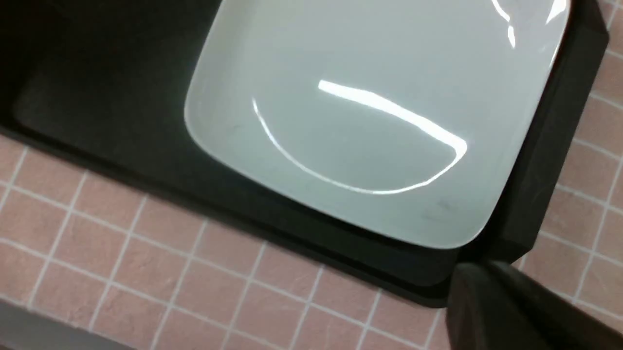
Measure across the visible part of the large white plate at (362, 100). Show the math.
Real span ≈ 25.3 cm
Edge pixels: (213, 23), (524, 134)
Span in the image = √((524 - 213)² + (134 - 23)²) = 330 px
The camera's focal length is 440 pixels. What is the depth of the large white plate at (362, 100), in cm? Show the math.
Depth = focal length · real span / span in the image = 440 · 25.3 / 330 = 33.7 cm
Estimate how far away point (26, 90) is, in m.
0.336
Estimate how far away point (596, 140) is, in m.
0.367
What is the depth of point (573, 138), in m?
0.367
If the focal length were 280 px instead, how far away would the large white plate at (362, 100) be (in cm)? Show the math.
Depth = focal length · real span / span in the image = 280 · 25.3 / 330 = 21.5 cm
